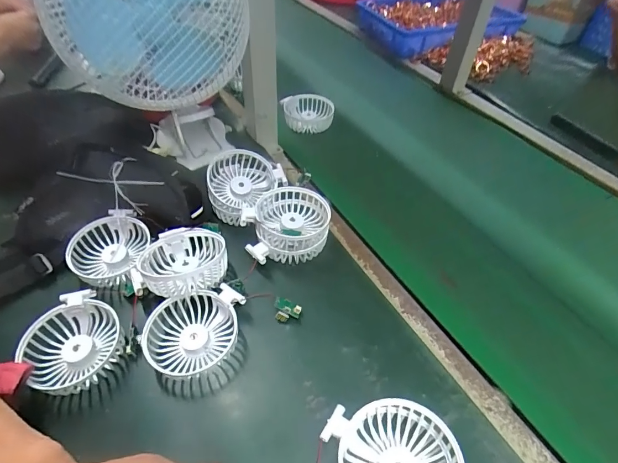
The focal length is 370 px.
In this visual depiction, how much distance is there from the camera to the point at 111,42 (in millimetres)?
411

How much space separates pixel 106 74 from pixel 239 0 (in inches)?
6.96

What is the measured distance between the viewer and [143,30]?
0.405 metres

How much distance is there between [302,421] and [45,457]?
0.636ft

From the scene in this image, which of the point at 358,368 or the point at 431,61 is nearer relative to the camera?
the point at 358,368

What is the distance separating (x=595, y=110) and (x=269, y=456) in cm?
125.7

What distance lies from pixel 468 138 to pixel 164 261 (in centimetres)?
62.5

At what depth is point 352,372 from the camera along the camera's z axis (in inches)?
14.62

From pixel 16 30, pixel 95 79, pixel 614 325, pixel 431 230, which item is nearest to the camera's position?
pixel 614 325

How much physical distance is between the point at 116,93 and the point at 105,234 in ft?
0.591

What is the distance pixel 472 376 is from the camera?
372 millimetres

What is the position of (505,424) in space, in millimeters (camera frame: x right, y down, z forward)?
(182, 179, 344)

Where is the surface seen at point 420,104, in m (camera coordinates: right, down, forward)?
(0.248, -0.282, 0.822)

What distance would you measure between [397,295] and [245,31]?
349 millimetres

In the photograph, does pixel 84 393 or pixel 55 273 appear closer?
pixel 84 393

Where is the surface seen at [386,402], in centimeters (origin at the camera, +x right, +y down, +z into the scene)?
(6.4, 14.2, 30.8)

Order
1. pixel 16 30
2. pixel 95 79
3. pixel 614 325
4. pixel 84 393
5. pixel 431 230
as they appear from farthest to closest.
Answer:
pixel 16 30
pixel 431 230
pixel 95 79
pixel 614 325
pixel 84 393

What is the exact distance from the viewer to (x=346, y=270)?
45.2cm

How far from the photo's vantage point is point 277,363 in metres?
0.382

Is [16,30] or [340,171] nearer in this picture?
[340,171]

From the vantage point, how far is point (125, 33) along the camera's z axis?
40.5 cm

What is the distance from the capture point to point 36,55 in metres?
0.817

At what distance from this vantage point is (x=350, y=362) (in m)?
0.378
